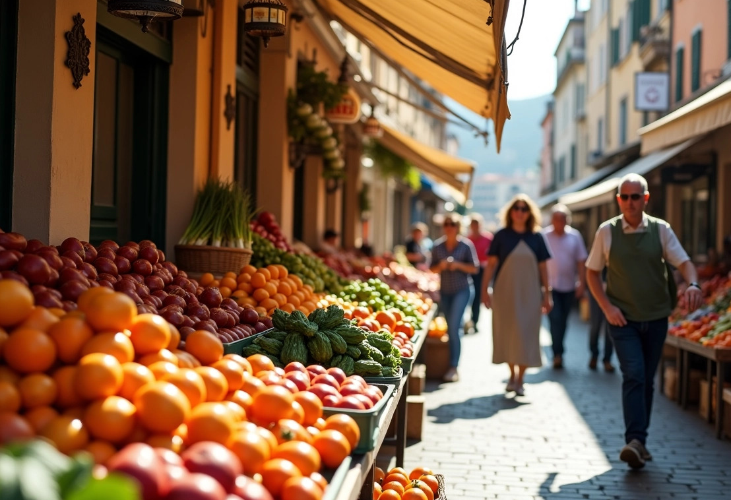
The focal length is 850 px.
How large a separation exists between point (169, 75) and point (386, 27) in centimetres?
231

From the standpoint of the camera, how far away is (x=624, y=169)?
872 inches

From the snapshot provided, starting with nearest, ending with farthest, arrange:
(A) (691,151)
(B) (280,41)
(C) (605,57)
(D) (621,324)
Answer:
(D) (621,324)
(B) (280,41)
(A) (691,151)
(C) (605,57)

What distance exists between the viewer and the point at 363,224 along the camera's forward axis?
21.5 m

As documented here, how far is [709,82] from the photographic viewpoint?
688 inches

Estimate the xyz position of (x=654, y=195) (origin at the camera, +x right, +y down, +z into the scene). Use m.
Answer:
(7.34, -1.38, 21.62)

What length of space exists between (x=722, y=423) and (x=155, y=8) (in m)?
5.69

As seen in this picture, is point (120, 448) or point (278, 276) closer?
point (120, 448)

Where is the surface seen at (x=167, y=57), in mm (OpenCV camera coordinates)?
(-1625, -1576, 6990)

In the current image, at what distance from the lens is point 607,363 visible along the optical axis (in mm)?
11179

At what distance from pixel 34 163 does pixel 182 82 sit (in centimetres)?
251

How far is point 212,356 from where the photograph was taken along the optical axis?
314 centimetres

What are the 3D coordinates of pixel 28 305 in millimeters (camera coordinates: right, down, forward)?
(-1076, 176, 2715)

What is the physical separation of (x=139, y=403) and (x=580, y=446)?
520 centimetres

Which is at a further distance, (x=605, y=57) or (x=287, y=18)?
(x=605, y=57)

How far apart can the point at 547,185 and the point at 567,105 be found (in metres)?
12.5

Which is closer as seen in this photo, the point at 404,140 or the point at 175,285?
the point at 175,285

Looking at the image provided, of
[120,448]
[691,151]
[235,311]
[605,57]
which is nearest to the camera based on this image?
[120,448]

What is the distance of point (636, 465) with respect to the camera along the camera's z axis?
20.1ft

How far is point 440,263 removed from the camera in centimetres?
1056

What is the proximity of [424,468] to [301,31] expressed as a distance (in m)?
7.70

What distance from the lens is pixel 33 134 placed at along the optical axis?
190 inches

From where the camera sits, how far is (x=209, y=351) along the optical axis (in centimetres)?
314
